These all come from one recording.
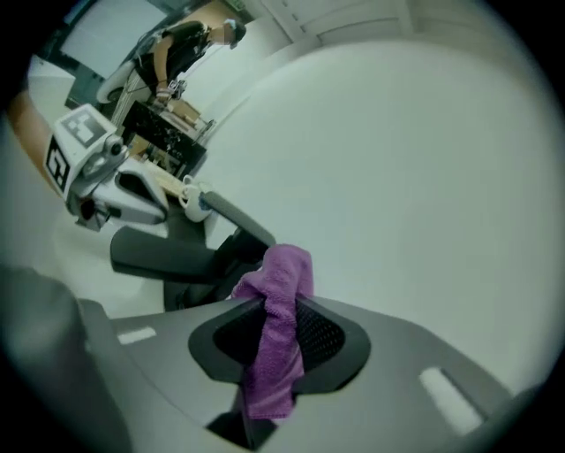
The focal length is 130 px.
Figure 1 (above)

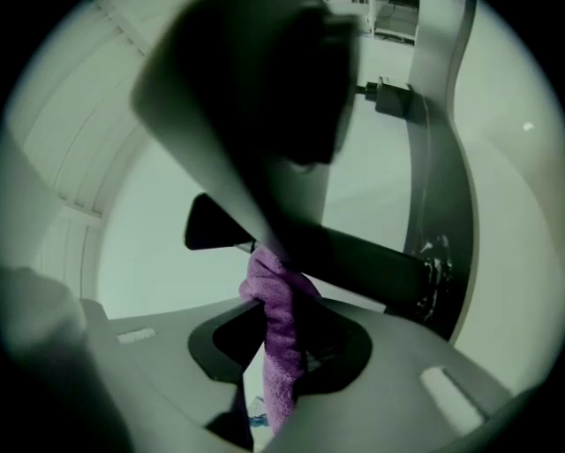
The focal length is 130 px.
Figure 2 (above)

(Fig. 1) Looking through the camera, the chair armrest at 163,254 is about 10.0 centimeters away.
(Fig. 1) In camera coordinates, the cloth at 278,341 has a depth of 8.4 centimeters.
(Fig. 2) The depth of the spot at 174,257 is 23.2 centimeters.
